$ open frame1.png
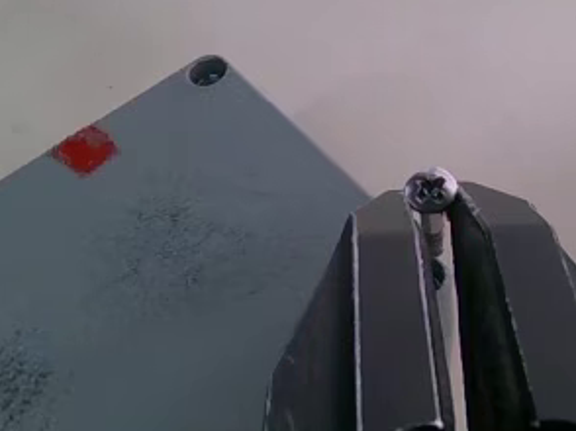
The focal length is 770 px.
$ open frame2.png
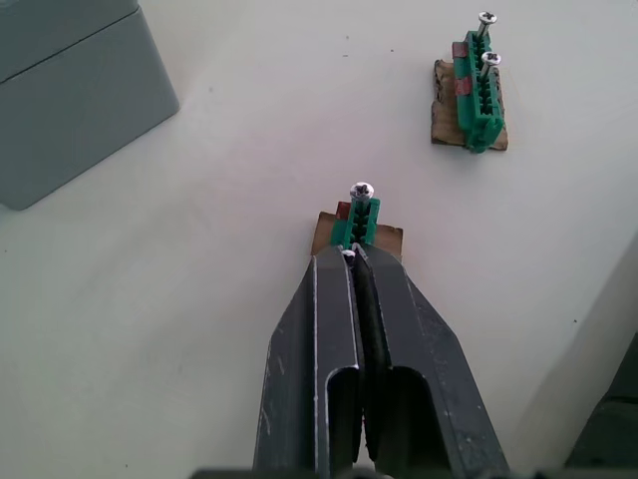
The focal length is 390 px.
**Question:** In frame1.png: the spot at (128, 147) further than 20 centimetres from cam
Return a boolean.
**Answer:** False

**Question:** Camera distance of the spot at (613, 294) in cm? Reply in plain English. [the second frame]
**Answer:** Approximately 11.7 centimetres.

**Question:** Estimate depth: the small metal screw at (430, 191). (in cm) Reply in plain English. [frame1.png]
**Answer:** It's about 10.2 centimetres away.

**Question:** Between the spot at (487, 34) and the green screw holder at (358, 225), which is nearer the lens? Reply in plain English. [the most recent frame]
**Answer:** Going with the green screw holder at (358, 225).

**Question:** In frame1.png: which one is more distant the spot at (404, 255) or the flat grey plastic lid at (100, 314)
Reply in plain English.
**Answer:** The flat grey plastic lid at (100, 314) is further away.

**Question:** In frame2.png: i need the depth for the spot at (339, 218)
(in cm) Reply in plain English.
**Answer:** Roughly 11.6 centimetres from the viewpoint.

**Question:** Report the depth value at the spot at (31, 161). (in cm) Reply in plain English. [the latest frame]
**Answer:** I'd say 12.0 centimetres.

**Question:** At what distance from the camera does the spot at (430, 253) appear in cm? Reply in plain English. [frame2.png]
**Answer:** That's 12.4 centimetres.

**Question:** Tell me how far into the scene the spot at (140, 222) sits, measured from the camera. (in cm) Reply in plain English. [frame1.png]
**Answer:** I'd say 13.7 centimetres.

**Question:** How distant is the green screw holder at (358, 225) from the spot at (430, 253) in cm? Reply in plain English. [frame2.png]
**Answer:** It's about 2.9 centimetres.

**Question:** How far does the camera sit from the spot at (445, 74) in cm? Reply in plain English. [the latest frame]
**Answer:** 15.1 centimetres, roughly.

